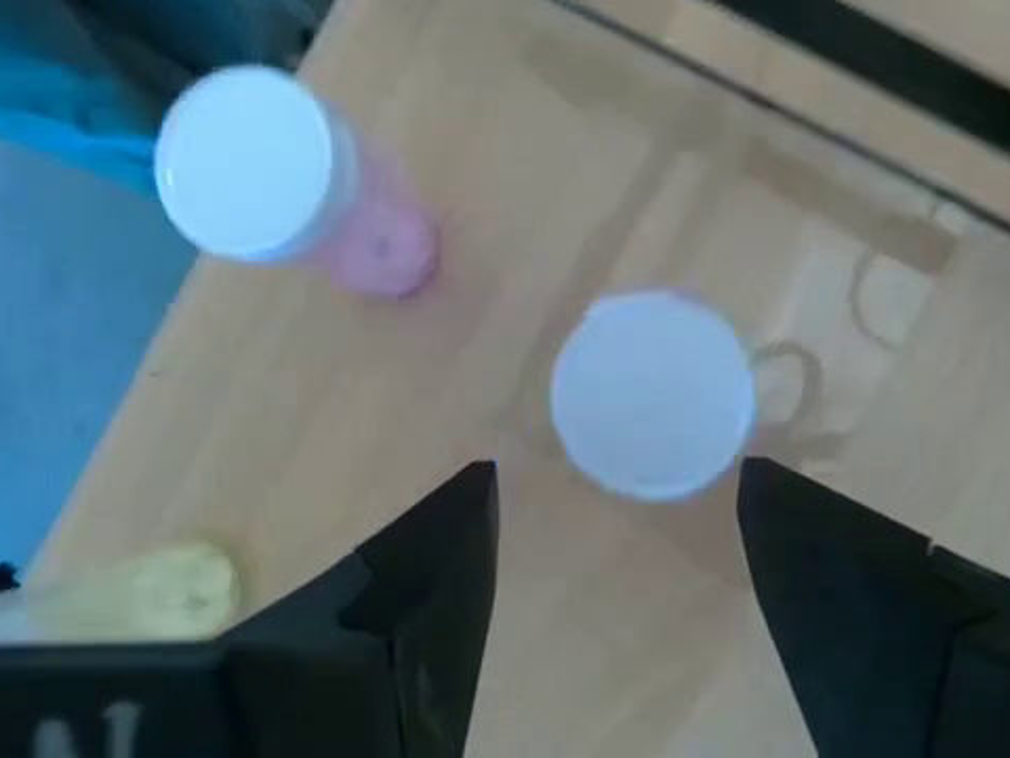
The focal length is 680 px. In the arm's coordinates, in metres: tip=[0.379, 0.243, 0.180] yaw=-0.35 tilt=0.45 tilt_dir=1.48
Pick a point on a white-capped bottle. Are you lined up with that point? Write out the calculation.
White-capped bottle: at (653, 396)
Going straight down, the gripper lands at: (628, 486)
Gap right in the picture ≈ 0.004 m
Gap up in the picture ≈ 0.013 m
Picture right, in the arm's axes = (cos(yaw), sin(yaw)) = (cos(-0.35), sin(-0.35)) = (0.939, -0.343)
Picture up, in the arm's axes = (-sin(yaw), cos(yaw)) = (0.343, 0.939)
Move = gap right · picture right + gap up · picture up = 0.004 · (0.939, -0.343) + 0.013 · (0.343, 0.939) = (0.008, 0.011) m
Target = tip + move = (0.379, 0.243) + (0.008, 0.011) = (0.387, 0.254) m
Distance to move = √(0.008² + 0.011²) = 0.014 m
Lined up (within 0.02 m)? 0.014 < 0.02, so yes
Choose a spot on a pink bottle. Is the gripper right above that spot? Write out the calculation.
Pink bottle: at (264, 171)
Going straight down, the gripper lands at: (628, 486)
Gap right in the picture ≈ -0.049 m
Gap up in the picture ≈ 0.044 m
Picture right, in the arm's axes = (cos(yaw), sin(yaw)) = (cos(-0.35), sin(-0.35)) = (0.939, -0.343)
Picture up, in the arm's axes = (-sin(yaw), cos(yaw)) = (0.343, 0.939)
Move = gap right · picture right + gap up · picture up = -0.049 · (0.939, -0.343) + 0.044 · (0.343, 0.939) = (-0.031, 0.058) m
Target = tip + move = (0.379, 0.243) + (-0.031, 0.058) = (0.348, 0.301) m
Distance to move = √((-0.031)² + 0.058²) = 0.066 m
Lined up (within 0.02 m)? 0.066 ≥ 0.02, so no
